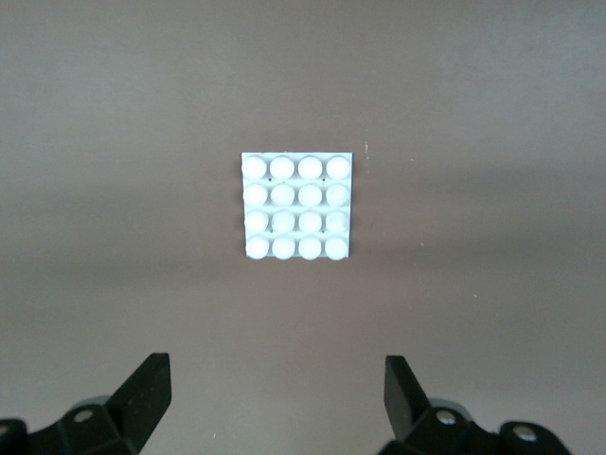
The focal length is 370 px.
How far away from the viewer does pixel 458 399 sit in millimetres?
515

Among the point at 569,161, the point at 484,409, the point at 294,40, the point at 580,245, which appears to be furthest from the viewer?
the point at 484,409

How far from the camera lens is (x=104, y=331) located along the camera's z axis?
50.3 centimetres

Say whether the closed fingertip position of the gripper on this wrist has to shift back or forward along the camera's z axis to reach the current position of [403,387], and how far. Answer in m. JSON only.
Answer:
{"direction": "back", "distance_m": 0.042}

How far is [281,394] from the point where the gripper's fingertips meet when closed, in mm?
401

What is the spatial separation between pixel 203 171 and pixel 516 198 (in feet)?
1.23

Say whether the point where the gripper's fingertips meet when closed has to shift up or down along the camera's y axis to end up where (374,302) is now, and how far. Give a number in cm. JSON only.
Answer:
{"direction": "down", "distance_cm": 3.6}

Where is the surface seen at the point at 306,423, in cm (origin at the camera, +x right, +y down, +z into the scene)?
(0.1, 28.5, 53.6)

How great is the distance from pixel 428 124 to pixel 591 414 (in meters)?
0.47

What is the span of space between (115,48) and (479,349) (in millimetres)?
580

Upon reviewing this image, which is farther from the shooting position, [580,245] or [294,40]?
[580,245]

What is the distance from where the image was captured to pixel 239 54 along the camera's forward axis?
0.40 m

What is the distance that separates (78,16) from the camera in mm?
394

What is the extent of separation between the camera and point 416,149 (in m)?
0.42

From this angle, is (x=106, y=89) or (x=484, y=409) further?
(x=484, y=409)

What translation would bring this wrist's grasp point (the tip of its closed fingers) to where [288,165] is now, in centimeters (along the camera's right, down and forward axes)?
(-0.9, -13.2, 25.6)

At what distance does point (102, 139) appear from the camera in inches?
16.93

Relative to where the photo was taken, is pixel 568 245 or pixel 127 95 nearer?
pixel 127 95

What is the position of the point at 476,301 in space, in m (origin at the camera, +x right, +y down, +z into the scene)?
(0.222, 0.094, 0.472)

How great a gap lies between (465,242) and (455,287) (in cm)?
6.1

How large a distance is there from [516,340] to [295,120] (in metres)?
0.41

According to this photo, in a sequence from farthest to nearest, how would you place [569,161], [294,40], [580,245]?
[580,245]
[569,161]
[294,40]

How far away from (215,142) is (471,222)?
12.60 inches

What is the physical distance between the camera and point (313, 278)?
471 millimetres

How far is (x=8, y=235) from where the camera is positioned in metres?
0.47

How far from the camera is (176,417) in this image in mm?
541

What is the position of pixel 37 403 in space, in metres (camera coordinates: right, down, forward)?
(-0.399, 0.259, 0.540)
